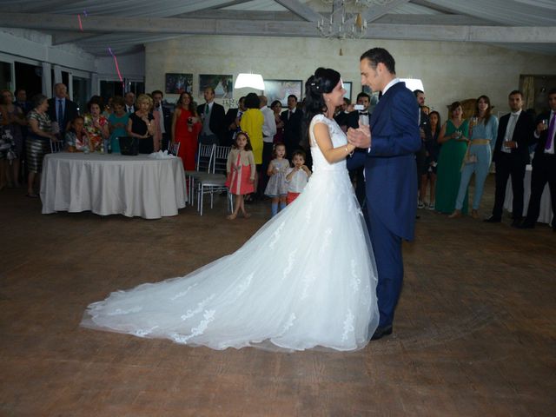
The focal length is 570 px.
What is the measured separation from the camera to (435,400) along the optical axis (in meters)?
2.47

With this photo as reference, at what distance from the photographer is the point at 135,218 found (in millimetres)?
6680

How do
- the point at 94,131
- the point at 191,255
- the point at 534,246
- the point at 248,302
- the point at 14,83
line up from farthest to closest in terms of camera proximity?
the point at 14,83, the point at 94,131, the point at 534,246, the point at 191,255, the point at 248,302

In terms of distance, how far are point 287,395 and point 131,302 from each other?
135cm

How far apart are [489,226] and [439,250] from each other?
1.83 metres

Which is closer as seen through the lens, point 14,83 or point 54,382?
point 54,382

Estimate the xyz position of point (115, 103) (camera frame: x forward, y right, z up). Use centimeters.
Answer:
(757, -215, 139)

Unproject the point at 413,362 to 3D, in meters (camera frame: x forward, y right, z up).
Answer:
(2.87, 0.68, -0.78)

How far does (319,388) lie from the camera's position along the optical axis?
2.54 m

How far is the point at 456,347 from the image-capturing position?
311 centimetres

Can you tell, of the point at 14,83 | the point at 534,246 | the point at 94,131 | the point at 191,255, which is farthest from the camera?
the point at 14,83

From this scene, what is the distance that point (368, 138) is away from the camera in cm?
278

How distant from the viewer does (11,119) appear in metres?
8.62

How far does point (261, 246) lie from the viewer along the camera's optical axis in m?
3.33

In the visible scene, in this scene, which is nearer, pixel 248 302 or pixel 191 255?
pixel 248 302

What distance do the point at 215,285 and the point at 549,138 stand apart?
5044 millimetres

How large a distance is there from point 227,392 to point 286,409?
0.96 feet

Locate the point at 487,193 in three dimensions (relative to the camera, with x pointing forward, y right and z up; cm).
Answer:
(1088, 401, 29)

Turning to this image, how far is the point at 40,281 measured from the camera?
4059 mm

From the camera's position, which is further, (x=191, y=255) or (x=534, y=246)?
(x=534, y=246)

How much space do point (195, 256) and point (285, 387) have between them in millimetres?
2577

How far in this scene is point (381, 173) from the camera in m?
2.92

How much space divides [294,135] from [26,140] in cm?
385
